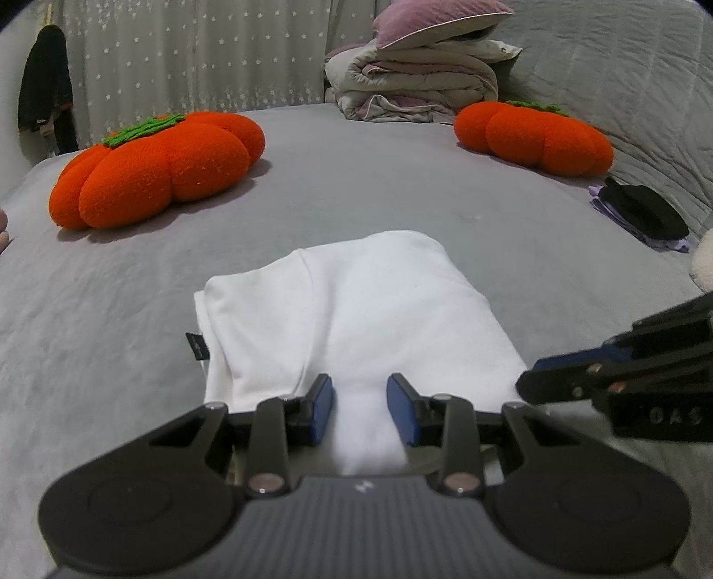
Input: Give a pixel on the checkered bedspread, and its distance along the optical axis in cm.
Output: I can't answer that: there isn't a checkered bedspread in the photo.
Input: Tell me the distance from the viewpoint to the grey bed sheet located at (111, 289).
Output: About 25.0cm.
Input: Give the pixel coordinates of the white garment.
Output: (356, 303)
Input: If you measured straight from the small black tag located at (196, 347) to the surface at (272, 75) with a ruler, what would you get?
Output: About 238.8cm.
